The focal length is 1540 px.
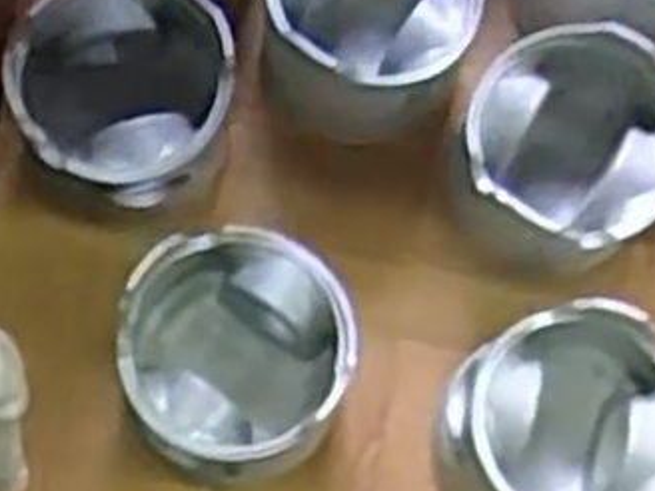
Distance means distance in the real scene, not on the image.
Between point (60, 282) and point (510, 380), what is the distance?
0.207 m

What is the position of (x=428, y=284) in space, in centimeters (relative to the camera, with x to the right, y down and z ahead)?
(4.6, 1.7, 70.1)

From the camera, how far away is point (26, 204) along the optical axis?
694 mm

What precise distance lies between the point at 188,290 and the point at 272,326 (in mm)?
40

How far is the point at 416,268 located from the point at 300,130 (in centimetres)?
8.3

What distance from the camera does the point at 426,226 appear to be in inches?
27.67

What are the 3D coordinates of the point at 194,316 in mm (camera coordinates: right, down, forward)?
(-55, 29, 644)

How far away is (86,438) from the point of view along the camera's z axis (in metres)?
0.665

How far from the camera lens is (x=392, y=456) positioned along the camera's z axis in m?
0.677

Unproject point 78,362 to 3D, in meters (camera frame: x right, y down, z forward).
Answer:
(-0.109, 0.051, 0.676)

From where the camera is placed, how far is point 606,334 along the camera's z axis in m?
0.648

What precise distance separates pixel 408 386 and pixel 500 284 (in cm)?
6.1

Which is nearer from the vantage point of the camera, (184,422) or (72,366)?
(184,422)

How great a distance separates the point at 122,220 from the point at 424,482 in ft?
0.585

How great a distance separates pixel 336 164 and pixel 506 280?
3.69 inches

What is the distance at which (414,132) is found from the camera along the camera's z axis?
704 millimetres

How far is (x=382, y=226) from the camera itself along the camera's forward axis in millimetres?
705

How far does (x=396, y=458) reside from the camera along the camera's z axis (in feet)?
2.218

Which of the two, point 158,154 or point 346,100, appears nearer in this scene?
point 158,154

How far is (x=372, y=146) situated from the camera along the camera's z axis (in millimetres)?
707
